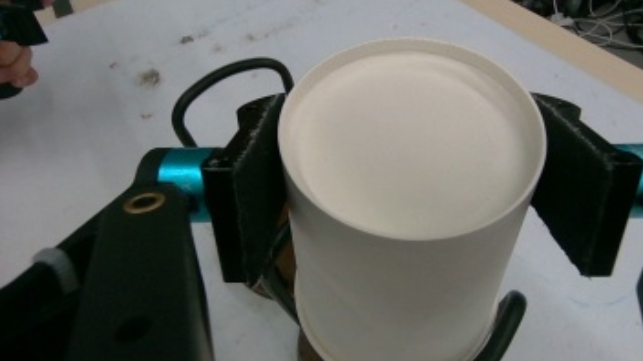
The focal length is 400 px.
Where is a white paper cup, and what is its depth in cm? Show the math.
Location: (411, 130)
Edge pixels: (289, 200), (528, 200)
Size in pixels = 528 - 289 = 239 px
Real size ≈ 4.9 cm
Depth = focal length × real size / size in pixels = 400 × 4.9 / 239 = 8.2 cm
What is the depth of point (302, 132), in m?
0.090
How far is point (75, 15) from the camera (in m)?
0.479
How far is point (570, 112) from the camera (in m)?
0.095
